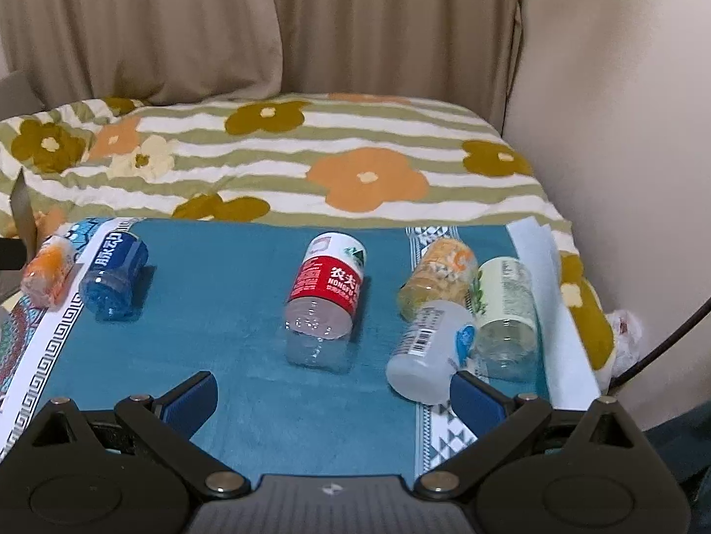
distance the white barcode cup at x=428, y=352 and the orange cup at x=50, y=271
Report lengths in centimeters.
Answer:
Approximately 43.3 cm.
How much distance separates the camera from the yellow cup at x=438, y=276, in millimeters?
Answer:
Somewhere near 325 mm.
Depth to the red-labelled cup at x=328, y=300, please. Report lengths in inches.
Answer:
Estimated at 12.0 in.
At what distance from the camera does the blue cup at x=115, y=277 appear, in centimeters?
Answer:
33.5 cm or so.
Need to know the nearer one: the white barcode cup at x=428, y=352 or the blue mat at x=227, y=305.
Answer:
The white barcode cup is nearer the lens.
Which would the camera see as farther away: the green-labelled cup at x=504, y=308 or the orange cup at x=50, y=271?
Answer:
The orange cup is deeper.
